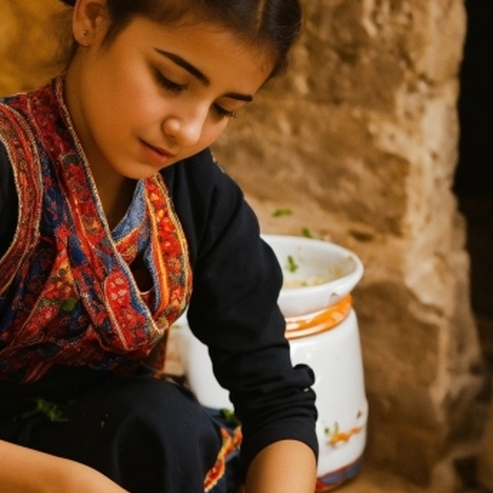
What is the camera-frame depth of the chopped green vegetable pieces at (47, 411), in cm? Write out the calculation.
Edge pixels: (32, 406), (67, 418)
Physical size parallel to the image plane: about 6.8 cm
Size in pixels = sqrt((67 - 32)^2 + (418 - 406)^2) = 37 px
Focal length: about 1390 px
Distance = focal length * physical size / size in pixels = 1390 * 6.8 / 37 = 255.5 cm
